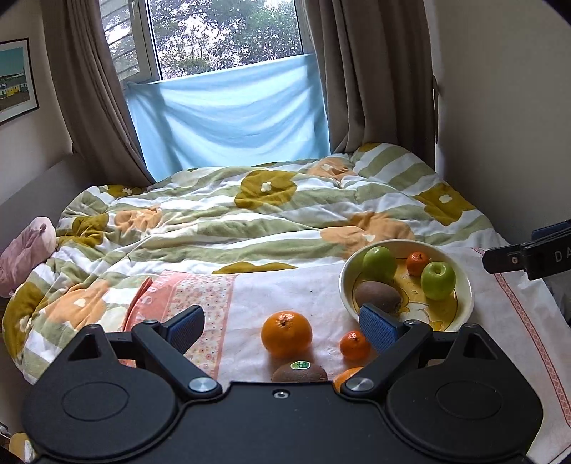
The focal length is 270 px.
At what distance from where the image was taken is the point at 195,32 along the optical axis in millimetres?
1100

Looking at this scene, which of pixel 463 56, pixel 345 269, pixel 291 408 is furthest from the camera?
pixel 463 56

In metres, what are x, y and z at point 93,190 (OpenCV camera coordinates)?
(-1.013, -0.307, 1.151)

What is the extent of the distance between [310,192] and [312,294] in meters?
0.593

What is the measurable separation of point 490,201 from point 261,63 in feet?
4.431

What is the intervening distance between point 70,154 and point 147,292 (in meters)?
1.472

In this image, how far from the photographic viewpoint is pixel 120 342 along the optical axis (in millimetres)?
85

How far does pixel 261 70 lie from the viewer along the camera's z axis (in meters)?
1.247

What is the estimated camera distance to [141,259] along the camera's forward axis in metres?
0.884

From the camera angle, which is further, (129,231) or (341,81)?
(341,81)

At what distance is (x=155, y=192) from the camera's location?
1.298 meters

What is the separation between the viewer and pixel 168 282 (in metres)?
0.473

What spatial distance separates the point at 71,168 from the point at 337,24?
1625 mm

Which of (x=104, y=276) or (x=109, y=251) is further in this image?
(x=109, y=251)

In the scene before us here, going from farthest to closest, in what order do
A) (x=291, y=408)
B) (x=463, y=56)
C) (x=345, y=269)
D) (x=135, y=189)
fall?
(x=135, y=189)
(x=463, y=56)
(x=345, y=269)
(x=291, y=408)

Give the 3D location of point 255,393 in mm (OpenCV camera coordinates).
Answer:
(-7, 37, 60)

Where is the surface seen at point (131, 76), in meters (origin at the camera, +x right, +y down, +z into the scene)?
(-0.929, -1.062, 1.198)

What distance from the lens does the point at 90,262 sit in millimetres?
858

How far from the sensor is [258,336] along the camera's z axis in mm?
351

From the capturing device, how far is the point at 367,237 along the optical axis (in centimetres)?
76.4

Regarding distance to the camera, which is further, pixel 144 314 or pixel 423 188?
pixel 423 188

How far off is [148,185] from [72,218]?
574mm

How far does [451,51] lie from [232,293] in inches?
54.59
